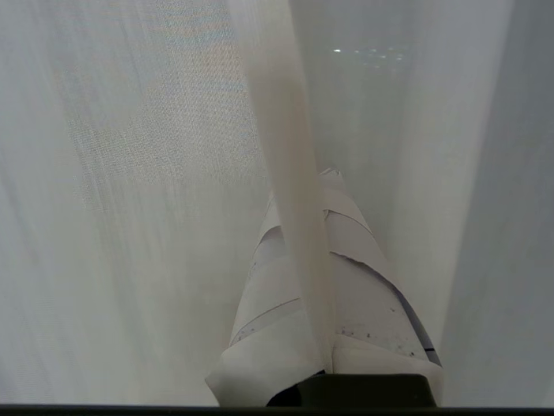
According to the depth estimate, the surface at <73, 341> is 46.6 cm from the camera.
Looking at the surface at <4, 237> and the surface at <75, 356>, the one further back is the surface at <75, 356>.
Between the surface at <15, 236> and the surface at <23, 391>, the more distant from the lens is the surface at <23, 391>.
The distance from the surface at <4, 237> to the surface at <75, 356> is 18.0 cm.
